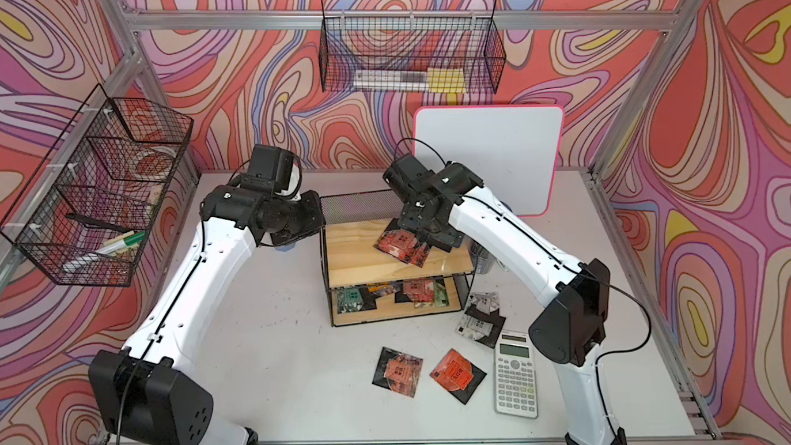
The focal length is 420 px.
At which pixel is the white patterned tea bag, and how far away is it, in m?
(481, 320), 0.922 m
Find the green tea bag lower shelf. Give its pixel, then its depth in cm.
(349, 299), 94.6 cm
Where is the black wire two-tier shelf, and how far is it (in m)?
(365, 281), 0.822 m
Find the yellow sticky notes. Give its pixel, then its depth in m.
(439, 76), 0.924 m
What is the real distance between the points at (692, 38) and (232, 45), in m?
1.01
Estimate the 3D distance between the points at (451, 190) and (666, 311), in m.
0.73
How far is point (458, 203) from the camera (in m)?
0.59
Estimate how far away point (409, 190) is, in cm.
66.9
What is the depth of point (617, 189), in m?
1.19
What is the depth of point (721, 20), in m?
0.82
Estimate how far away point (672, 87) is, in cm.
96.8
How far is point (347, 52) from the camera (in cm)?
99.7
